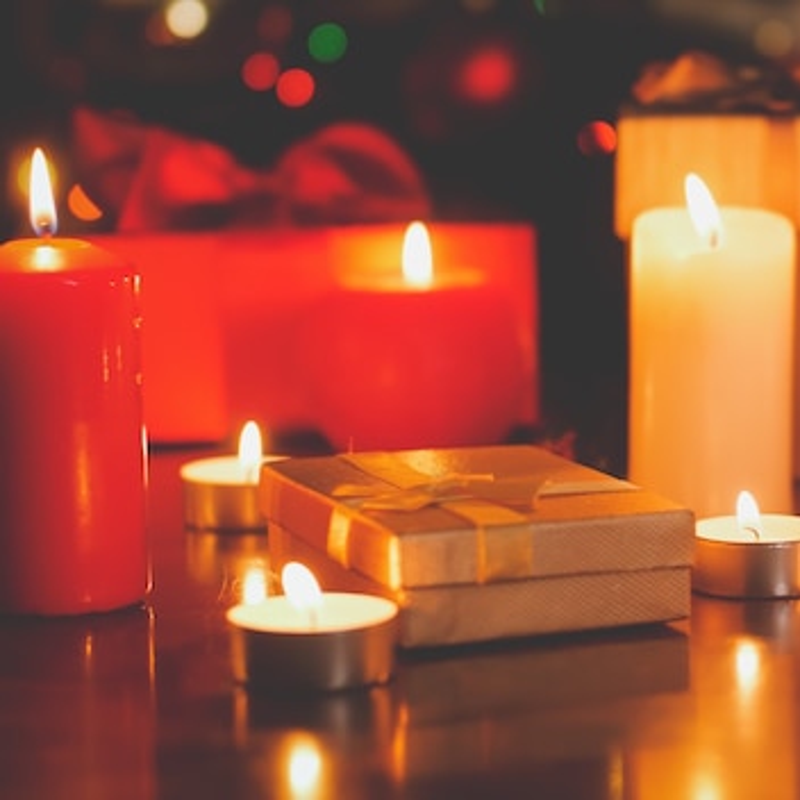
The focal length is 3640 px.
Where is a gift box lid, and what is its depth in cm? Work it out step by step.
Position in the image: (471, 514)
Edge pixels: (262, 501), (694, 532)
Apparent size = √((694 - 262)² + (532 - 501)²) = 433 px
Actual size ≈ 12.4 cm
Distance from the camera = focal length × actual size / apparent size = 3640 × 12.4 / 433 = 104.2 cm
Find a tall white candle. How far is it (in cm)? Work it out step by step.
Position in the image: (710, 353)
Edge pixels: (692, 176), (714, 512)
Apparent size = √((714 - 692)² + (512 - 176)²) = 337 px
Actual size ≈ 10.8 cm
Distance from the camera = focal length × actual size / apparent size = 3640 × 10.8 / 337 = 116.7 cm
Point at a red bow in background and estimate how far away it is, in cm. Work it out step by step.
Position in the image: (237, 189)
Edge pixels: (78, 167), (423, 189)
Apparent size = √((423 - 78)² + (189 - 167)²) = 346 px
Actual size ≈ 12.8 cm
Distance from the camera = focal length × actual size / apparent size = 3640 × 12.8 / 346 = 134.7 cm
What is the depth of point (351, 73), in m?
1.463
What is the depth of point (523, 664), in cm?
102.1
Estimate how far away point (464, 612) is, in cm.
102.8
